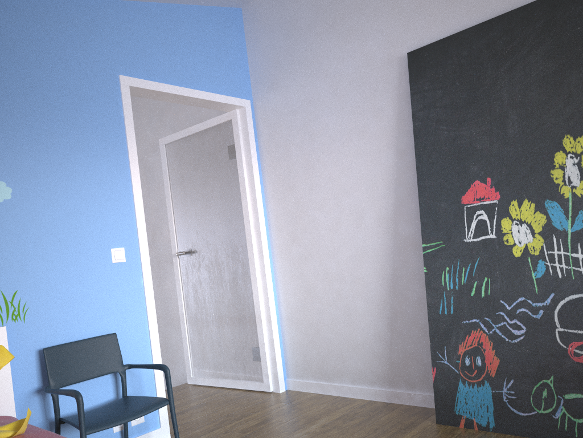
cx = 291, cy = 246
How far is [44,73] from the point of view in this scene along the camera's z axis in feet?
8.58

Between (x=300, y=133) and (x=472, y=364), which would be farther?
(x=300, y=133)

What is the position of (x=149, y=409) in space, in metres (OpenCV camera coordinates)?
(-0.68, 0.78, 2.41)

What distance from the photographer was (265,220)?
12.1 ft

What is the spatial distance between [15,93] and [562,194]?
8.69ft

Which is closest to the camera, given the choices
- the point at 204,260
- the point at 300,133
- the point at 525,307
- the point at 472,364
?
the point at 525,307

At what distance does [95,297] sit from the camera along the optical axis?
8.85 ft

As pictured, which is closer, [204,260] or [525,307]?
[525,307]

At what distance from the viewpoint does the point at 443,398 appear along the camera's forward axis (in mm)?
2618

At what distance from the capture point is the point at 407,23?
2.84m

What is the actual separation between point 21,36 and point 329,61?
1748 mm

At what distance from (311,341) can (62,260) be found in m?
1.70

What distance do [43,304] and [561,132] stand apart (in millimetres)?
2584

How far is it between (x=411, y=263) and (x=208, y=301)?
1.76 metres

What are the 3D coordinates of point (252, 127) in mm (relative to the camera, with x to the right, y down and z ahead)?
(-284, -868, 3673)

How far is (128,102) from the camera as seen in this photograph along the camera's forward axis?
116 inches

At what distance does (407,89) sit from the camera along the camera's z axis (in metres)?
2.87

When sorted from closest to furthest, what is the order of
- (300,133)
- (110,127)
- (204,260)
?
(110,127), (300,133), (204,260)

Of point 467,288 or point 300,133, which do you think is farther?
point 300,133

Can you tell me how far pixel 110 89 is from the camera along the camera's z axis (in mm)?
2886

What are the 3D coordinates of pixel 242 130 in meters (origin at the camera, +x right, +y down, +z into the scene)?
(-0.36, -0.85, 3.68)

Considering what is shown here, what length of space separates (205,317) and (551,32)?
299 centimetres

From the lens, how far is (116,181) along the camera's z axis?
286 centimetres
